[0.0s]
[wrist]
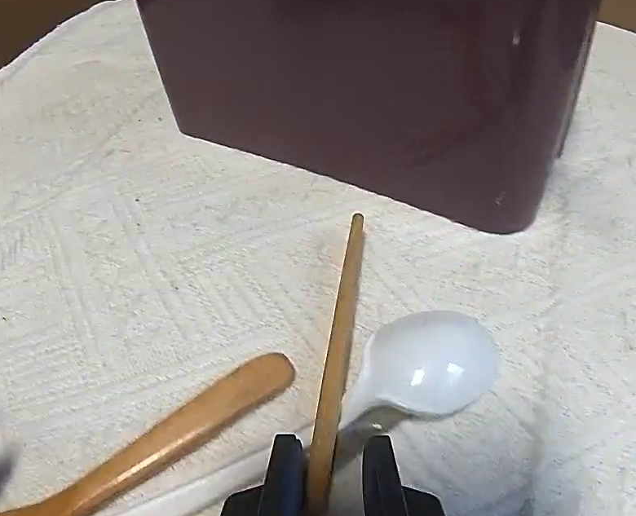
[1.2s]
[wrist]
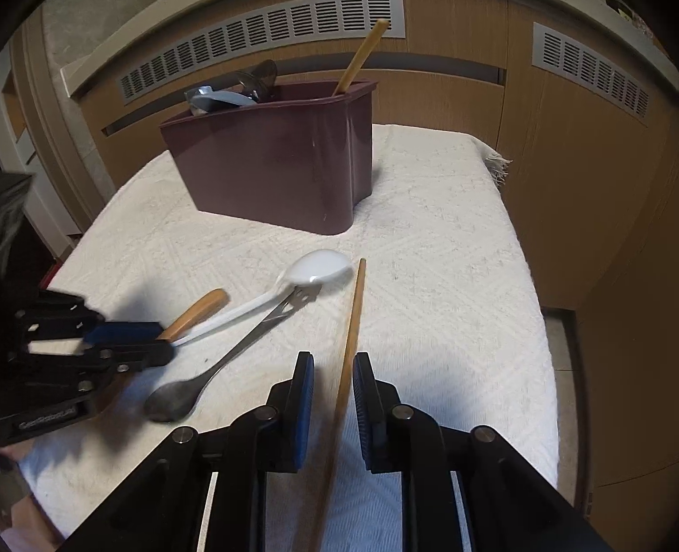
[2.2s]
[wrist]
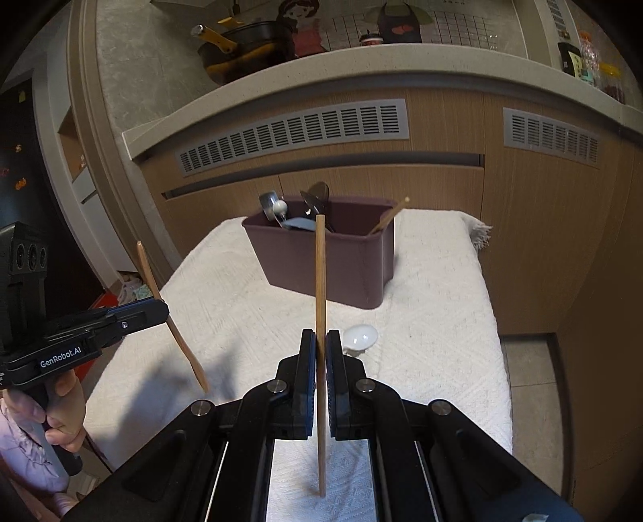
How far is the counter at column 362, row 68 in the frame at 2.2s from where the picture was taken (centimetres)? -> Around 31.2 cm.
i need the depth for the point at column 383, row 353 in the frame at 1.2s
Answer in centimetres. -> Around 14.2 cm.
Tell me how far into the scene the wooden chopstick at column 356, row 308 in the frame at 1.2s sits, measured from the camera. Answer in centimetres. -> About 16.3 cm from the camera.
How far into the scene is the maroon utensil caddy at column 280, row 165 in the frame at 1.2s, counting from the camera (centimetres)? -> Estimated at 17.3 cm.
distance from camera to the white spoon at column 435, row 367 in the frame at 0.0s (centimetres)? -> The white spoon at column 435, row 367 in the frame at 0.0s sits about 12.8 cm away.
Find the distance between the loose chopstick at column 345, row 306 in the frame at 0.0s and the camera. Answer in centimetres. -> Close to 15.8 cm.
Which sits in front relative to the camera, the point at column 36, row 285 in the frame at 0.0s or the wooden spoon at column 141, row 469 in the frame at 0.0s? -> The wooden spoon at column 141, row 469 in the frame at 0.0s, I think.
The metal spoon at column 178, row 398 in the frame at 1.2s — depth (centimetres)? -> It's about 12.7 cm away.
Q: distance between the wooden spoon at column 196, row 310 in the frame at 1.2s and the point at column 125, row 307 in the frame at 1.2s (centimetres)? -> It's about 9.1 cm.
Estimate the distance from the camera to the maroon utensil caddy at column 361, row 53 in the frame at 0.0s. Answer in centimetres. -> Maybe 15.2 cm.
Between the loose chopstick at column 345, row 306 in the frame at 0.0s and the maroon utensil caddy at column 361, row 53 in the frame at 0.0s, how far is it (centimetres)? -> About 8.2 cm apart.
